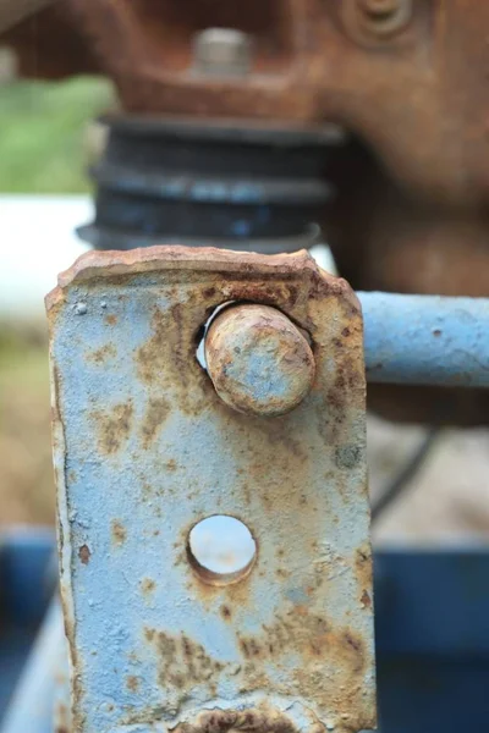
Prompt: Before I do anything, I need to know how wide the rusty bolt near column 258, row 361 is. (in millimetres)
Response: About 25 millimetres.

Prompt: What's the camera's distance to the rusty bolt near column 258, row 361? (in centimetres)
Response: About 30.2 centimetres.

